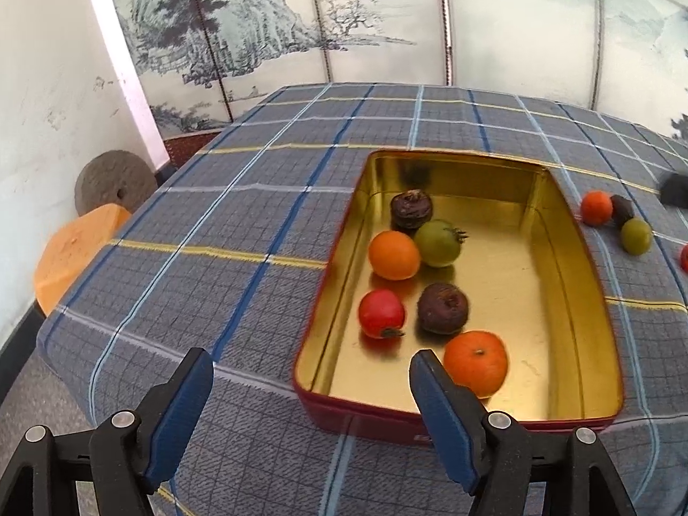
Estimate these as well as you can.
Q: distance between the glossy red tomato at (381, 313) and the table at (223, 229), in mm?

198

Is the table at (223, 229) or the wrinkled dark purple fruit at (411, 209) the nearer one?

wrinkled dark purple fruit

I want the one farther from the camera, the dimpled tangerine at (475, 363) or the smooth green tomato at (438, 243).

smooth green tomato

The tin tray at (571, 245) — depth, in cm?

19.0

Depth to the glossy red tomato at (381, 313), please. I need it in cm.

19.0

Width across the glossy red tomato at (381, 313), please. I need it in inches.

1.1

